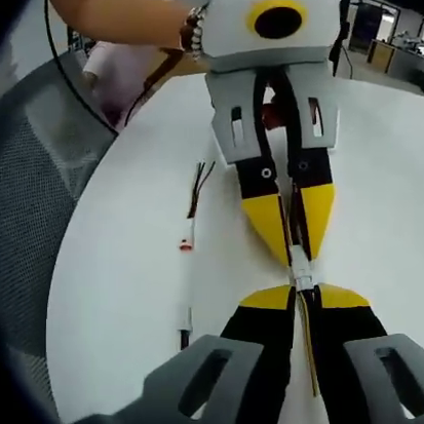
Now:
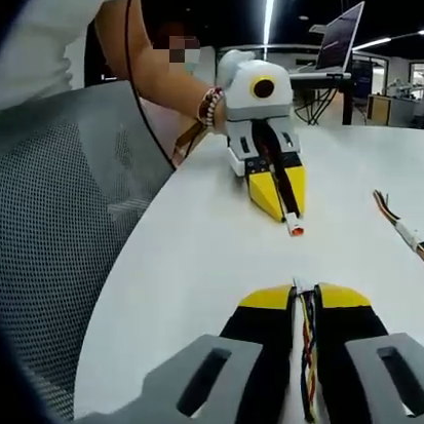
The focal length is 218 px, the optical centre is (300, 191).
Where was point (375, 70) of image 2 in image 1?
[384, 17]
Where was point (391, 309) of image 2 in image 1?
hidden
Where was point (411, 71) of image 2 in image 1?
[422, 27]
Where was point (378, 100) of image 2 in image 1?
[381, 46]
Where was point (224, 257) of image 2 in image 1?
[126, 266]
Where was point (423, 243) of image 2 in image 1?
hidden
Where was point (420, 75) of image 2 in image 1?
out of view
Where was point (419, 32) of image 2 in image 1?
out of view
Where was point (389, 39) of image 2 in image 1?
out of view
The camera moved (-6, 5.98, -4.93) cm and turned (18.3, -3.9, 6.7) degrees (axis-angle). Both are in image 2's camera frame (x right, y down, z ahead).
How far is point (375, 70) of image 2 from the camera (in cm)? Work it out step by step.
Same point in image 1: (384, 17)
Lens distortion: too large to triangulate
Depth by eye: about 531.5 cm
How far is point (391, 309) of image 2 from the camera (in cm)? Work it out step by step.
Same point in image 1: hidden, so can't triangulate
Depth by eye: about 11.1 cm
